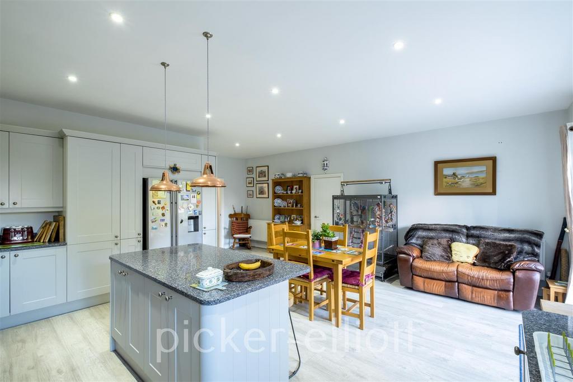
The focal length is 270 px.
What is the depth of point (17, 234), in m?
3.23
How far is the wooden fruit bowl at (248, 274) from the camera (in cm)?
179.8
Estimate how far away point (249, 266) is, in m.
1.93
